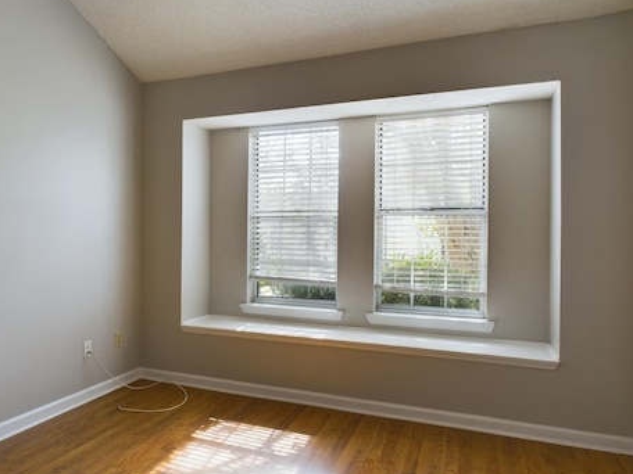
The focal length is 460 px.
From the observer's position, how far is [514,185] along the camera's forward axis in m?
3.34

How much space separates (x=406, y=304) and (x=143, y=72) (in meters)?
2.84

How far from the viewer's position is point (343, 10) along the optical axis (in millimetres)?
2970

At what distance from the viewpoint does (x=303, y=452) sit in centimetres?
267

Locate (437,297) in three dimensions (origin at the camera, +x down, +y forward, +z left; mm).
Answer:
(455, 3623, -906)

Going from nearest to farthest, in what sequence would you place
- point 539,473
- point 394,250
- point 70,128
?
point 539,473, point 70,128, point 394,250

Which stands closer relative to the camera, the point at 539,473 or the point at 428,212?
the point at 539,473

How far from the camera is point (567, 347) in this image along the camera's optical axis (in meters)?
2.90

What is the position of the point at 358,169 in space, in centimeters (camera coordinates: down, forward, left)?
(-54, 370, -32)

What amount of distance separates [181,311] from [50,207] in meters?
1.32

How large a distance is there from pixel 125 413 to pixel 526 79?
3398mm

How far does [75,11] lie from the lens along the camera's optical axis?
122 inches

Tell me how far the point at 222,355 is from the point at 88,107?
2156 millimetres

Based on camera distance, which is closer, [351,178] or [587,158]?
[587,158]

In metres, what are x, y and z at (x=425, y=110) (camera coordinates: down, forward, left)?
(-0.95, 3.53, -0.80)

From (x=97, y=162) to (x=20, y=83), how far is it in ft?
2.57

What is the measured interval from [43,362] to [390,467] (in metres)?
2.26

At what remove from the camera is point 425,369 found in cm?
315

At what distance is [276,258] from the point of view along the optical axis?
4010 mm

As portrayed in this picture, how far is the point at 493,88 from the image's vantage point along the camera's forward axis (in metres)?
3.02

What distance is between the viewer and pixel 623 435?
2.83 meters

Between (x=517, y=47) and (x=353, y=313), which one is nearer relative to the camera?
(x=517, y=47)

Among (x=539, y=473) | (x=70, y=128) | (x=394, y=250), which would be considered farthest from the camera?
(x=394, y=250)
